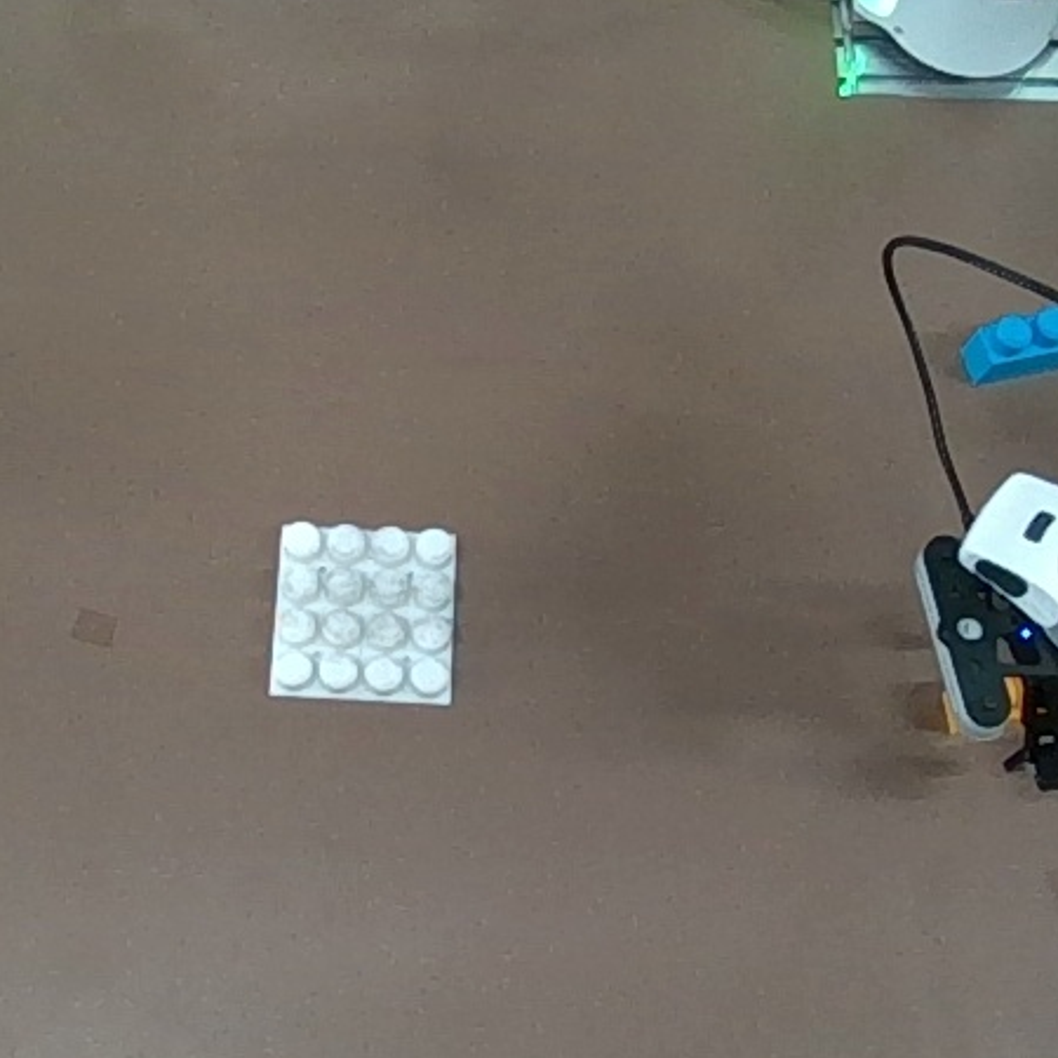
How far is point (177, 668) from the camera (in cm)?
110.3
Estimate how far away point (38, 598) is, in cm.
112.1
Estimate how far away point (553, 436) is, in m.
1.161
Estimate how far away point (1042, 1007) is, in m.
1.020
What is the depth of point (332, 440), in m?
1.160
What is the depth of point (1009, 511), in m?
0.878
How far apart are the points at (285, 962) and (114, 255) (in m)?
0.565
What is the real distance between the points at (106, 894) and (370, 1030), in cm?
20.0
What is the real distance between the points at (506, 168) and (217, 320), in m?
0.267
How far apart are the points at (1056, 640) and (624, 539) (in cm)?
33.2
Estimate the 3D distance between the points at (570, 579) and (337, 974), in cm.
33.0
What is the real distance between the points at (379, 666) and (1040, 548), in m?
0.429
